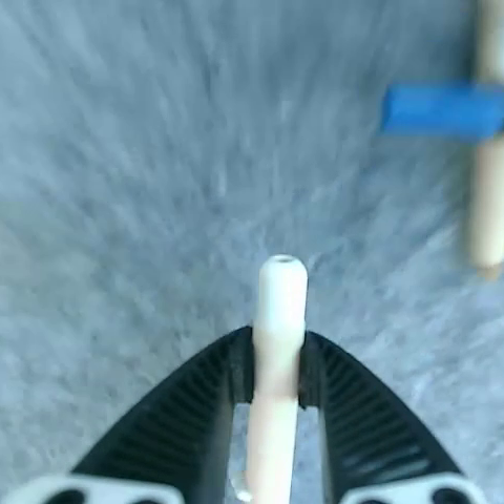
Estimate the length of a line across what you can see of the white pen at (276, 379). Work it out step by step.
True size ≈ 1.1 cm
Edge pixels: (255, 378), (297, 381)
Size in pixels = √((297 − 255)² + (381 − 378)²) = 42 px
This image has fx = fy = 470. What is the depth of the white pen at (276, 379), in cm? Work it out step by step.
Distance from the camera = focal length × true size / size in pixels = 470 × 1.1 / 42 = 12.3 cm
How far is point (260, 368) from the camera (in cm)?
12.2
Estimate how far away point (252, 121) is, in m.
0.126
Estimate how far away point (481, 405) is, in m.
0.151
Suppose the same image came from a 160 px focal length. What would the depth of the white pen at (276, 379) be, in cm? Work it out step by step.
Distance from the camera = focal length × true size / size in pixels = 160 × 1.1 / 42 = 4.2 cm
